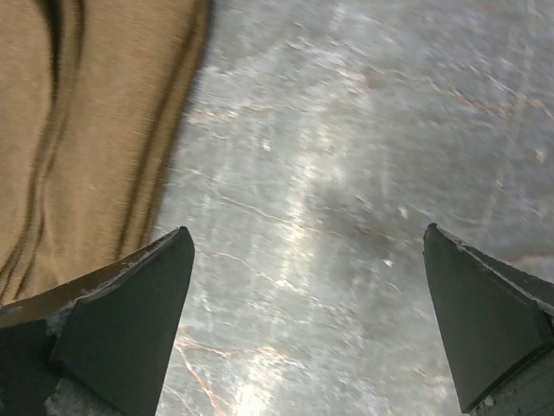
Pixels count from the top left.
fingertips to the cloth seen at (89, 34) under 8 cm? nope
